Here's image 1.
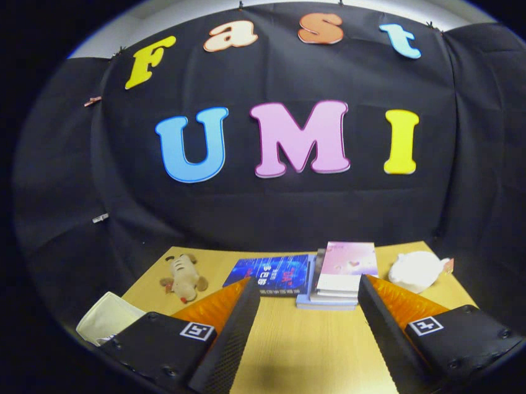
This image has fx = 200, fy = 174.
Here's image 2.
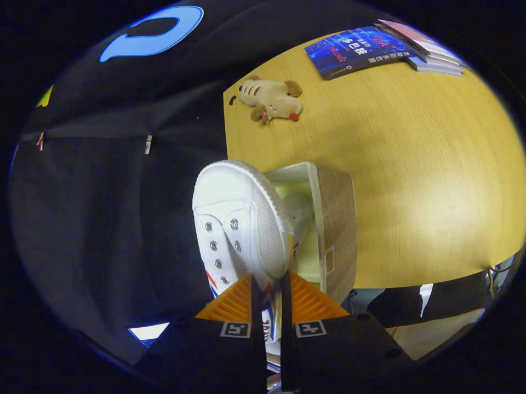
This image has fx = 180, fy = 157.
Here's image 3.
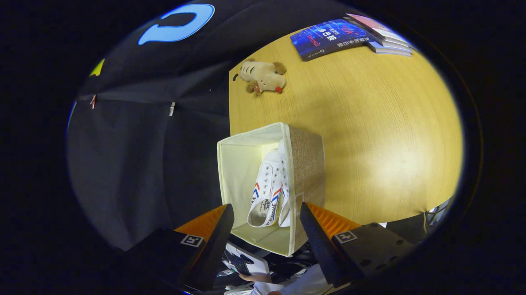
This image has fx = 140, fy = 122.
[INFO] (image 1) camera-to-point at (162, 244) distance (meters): 1.025
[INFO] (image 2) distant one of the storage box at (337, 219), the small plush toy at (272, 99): small plush toy
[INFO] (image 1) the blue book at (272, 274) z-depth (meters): 0.565
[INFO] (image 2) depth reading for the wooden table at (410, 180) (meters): 0.244
